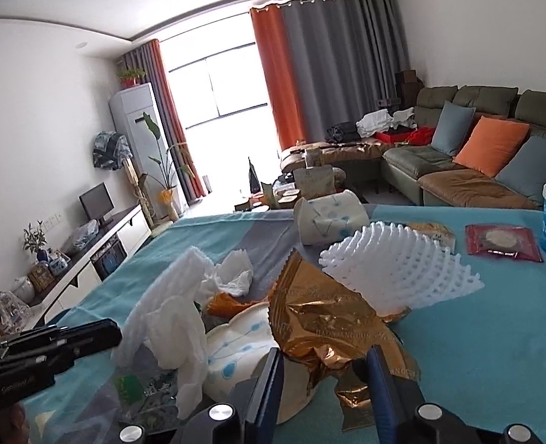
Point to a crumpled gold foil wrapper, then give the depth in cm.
(326, 320), 12.8 centimeters

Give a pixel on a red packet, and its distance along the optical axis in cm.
(502, 241), 25.9 centimeters

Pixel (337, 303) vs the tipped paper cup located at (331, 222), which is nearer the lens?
pixel (337, 303)

